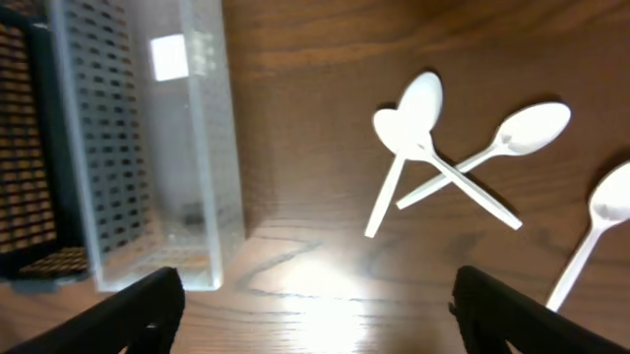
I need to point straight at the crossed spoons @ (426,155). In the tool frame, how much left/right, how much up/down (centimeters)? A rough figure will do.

11 cm to the right; 4 cm down

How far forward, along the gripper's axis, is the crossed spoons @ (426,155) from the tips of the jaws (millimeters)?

Approx. 220 mm

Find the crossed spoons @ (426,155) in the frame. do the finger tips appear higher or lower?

Lower

